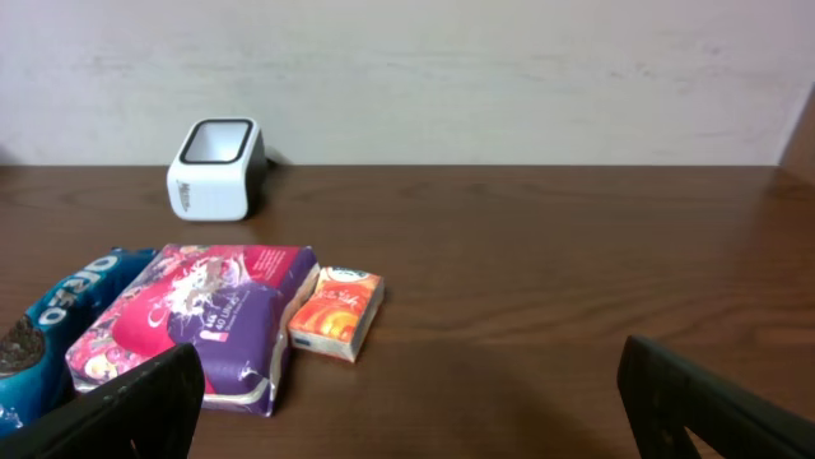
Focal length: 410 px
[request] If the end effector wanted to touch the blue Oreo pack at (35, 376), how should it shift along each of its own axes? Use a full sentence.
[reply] Move 22.6 cm to the left, 11.6 cm down and 11.7 cm forward.
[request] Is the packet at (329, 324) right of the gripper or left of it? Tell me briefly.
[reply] Left.
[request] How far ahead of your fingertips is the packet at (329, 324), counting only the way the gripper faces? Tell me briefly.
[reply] About 16.3 cm, forward only.
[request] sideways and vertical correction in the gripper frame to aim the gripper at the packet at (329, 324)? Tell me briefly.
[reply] Move 5.3 cm to the left and 11.0 cm down.
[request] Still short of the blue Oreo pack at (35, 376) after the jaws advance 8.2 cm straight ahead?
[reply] Yes
